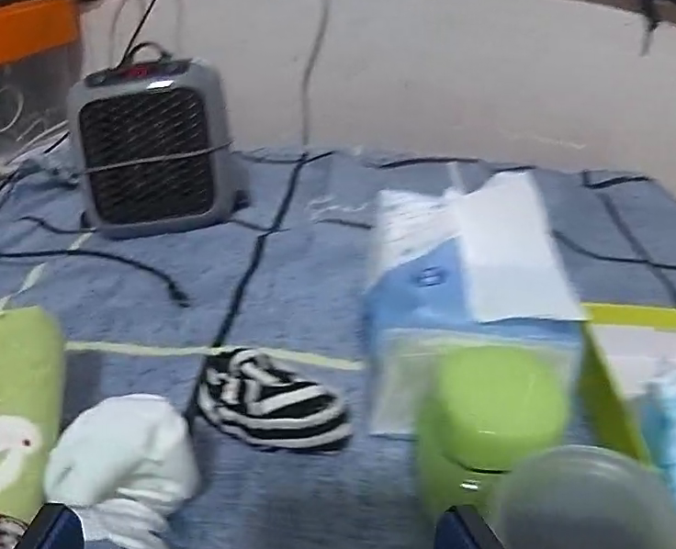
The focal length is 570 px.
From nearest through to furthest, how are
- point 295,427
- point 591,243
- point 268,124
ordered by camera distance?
point 295,427, point 591,243, point 268,124

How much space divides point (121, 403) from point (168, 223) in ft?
0.783

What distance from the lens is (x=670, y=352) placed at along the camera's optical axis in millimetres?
297

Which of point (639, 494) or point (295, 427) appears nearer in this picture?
point (639, 494)

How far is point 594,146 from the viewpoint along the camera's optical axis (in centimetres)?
65.5

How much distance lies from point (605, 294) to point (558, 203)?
147 mm

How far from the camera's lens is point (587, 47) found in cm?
60.3

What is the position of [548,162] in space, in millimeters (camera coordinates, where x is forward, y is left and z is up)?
(682, -270, 148)

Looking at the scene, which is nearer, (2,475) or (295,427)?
(2,475)

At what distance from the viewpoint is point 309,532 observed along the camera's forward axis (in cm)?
19.9

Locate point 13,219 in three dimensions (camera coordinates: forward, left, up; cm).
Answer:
(44.3, 28.3, 5.8)

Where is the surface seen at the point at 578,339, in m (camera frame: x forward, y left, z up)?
(0.214, -0.098, -0.023)

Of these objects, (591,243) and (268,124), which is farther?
(268,124)

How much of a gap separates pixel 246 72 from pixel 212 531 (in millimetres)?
652

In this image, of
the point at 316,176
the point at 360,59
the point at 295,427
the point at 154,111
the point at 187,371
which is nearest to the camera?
the point at 295,427

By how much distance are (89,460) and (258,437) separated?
0.233ft

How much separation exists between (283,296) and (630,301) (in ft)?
0.786

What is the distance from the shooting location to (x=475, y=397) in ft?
0.616

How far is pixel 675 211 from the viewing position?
0.499 metres

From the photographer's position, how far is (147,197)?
15.68 inches

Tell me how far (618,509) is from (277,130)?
2.246ft

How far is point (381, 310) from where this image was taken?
236 mm

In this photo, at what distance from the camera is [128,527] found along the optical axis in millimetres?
169
